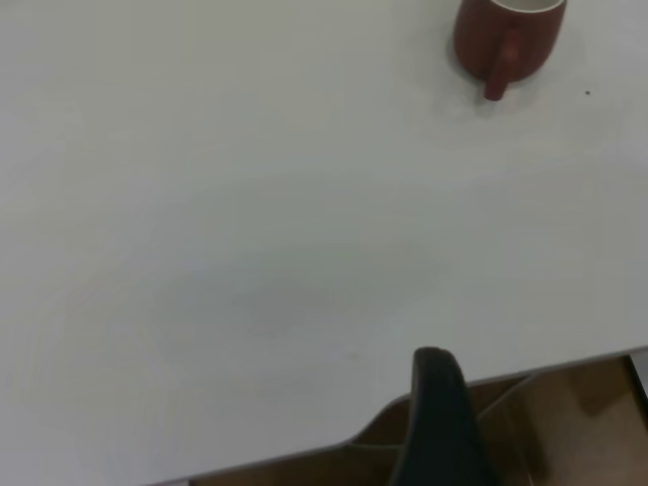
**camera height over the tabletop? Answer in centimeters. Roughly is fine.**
approx. 46 cm

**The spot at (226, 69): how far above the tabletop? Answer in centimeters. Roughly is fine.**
approx. 0 cm

